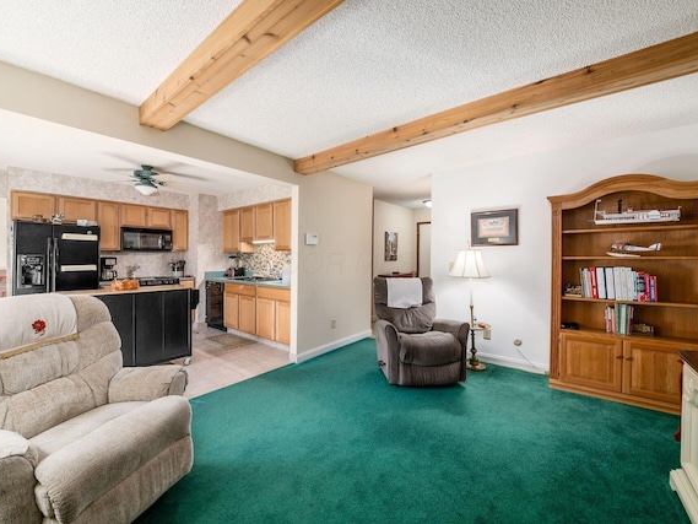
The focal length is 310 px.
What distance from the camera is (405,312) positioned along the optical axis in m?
3.50

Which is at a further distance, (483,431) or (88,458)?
(483,431)

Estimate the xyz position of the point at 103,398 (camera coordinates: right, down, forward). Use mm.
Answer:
(-1454, 805, 1759)

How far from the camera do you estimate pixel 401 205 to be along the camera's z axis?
21.6 feet

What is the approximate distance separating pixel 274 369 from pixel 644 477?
120 inches

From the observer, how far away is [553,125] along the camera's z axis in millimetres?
2799

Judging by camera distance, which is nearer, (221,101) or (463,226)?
(221,101)

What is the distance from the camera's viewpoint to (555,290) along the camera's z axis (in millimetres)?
3076

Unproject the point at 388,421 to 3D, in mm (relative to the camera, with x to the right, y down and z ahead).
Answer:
(299, 1241, 2414)

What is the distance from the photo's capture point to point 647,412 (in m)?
2.62

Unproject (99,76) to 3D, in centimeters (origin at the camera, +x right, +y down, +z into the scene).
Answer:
(-163, -121, 194)

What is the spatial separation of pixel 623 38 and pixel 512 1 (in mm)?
781

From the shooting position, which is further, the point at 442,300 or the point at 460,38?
the point at 442,300

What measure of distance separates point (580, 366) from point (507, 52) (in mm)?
2757

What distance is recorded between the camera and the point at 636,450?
2.11 m

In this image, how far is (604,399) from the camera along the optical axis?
285 cm

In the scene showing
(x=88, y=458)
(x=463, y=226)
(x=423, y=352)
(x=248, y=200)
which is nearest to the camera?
(x=88, y=458)

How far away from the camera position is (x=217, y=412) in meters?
2.50

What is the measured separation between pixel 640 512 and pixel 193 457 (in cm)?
239

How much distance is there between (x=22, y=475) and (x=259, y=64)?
2210 millimetres

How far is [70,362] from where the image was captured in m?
1.71

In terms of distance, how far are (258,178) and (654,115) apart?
11.8 feet

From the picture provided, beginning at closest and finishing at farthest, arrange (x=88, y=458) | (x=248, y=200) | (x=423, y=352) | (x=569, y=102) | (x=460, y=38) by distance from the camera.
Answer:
1. (x=88, y=458)
2. (x=460, y=38)
3. (x=569, y=102)
4. (x=423, y=352)
5. (x=248, y=200)
